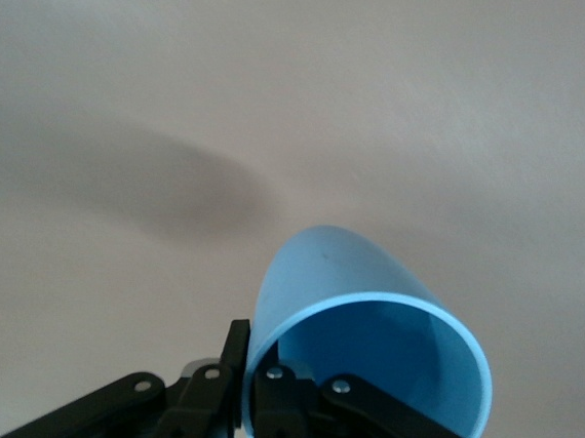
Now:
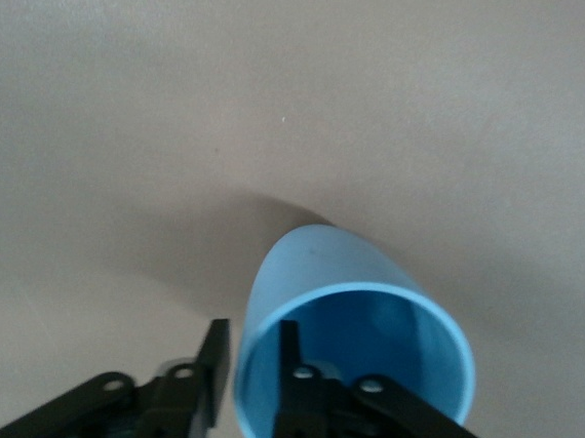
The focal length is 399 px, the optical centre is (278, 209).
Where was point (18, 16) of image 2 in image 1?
[191, 131]
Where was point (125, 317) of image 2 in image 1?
[254, 311]
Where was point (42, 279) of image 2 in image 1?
[200, 291]
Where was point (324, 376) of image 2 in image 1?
on the gripper
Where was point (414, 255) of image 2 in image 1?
[440, 261]
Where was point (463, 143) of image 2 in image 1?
[470, 190]
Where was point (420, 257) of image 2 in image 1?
[444, 262]
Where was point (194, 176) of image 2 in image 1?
[300, 221]
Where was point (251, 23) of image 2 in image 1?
[337, 126]
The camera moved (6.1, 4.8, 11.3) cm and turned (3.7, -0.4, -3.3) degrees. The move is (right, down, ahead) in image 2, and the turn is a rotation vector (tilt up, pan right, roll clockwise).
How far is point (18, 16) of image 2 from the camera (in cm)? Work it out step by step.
Match in image 1: (191, 131)
Lens distortion: small
Without the rotation = (191, 131) rotated by (-3.7, 0.4, 3.3) degrees = (199, 153)
Parallax in x = 199 − 18 = 181 px
Pixels from centre = 199 − 278 = -79 px
Depth = (focal length × move right − pixels from centre × move ahead) ÷ parallax = (399 × 6.1 − (-79) × 11.3) ÷ 181 = (2433.9 − (-892.7)) ÷ 181 = 3326.6 ÷ 181 = 18.4 cm
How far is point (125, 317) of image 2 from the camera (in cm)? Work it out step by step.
Match in image 1: (254, 311)
Lens distortion: small
Without the rotation = (254, 311) rotated by (-3.7, 0.4, 3.3) degrees = (250, 337)
Parallax in x = 250 − 125 = 125 px
Pixels from centre = 250 − 278 = -28 px
Depth = (focal length × move right − pixels from centre × move ahead) ÷ parallax = (399 × 6.1 − (-28) × 11.3) ÷ 125 = (2433.9 − (-316.4)) ÷ 125 = 2750.3 ÷ 125 = 22.0 cm
